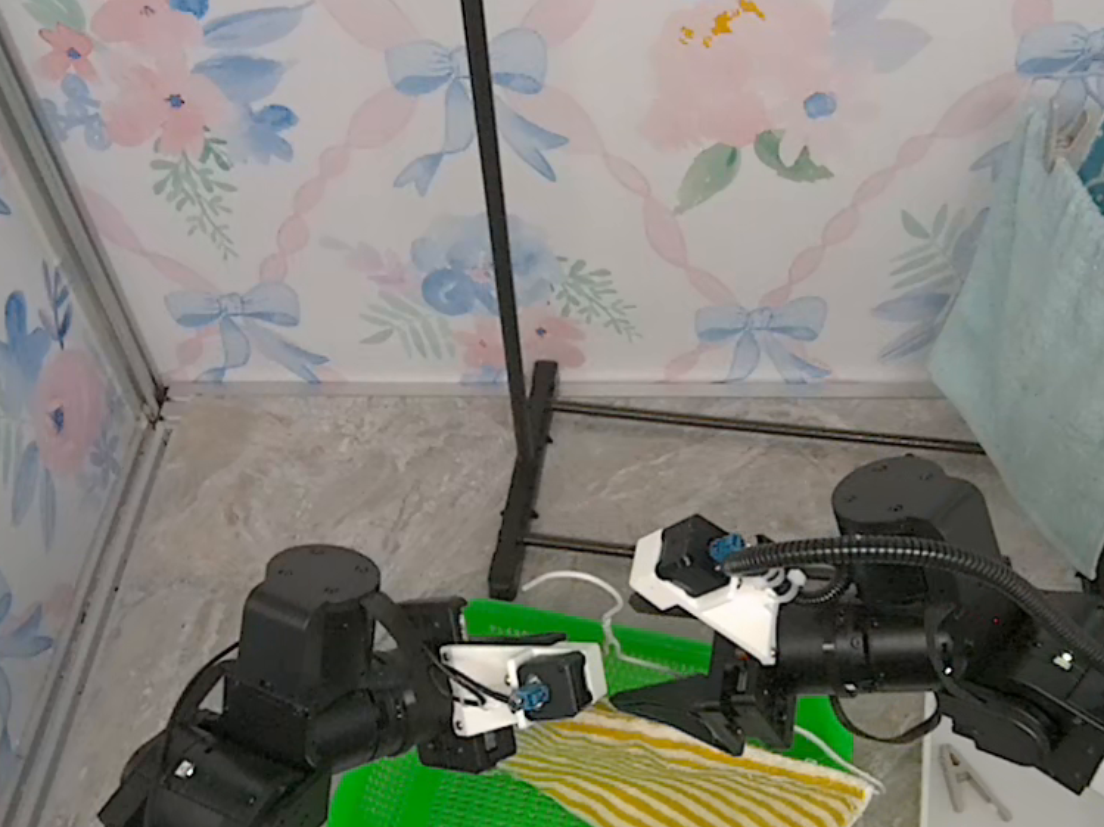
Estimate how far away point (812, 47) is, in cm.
96.8
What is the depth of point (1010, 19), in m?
0.95
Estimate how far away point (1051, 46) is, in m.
0.97
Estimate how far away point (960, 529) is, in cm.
51.2
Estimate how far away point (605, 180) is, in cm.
107.1
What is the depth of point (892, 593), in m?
0.54
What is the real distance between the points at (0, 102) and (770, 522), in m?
0.80
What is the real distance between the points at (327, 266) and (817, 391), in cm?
55.7
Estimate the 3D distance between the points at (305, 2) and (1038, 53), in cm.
63.9
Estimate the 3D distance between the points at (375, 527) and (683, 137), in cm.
48.8
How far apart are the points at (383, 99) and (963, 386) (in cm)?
61.7
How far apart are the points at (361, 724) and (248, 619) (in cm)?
9.4
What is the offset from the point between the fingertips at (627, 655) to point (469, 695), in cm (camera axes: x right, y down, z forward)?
-9.1, 1.7, -4.0
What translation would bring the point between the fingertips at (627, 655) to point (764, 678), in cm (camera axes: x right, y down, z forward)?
7.2, 0.2, -7.7
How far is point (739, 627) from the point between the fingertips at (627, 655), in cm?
11.2
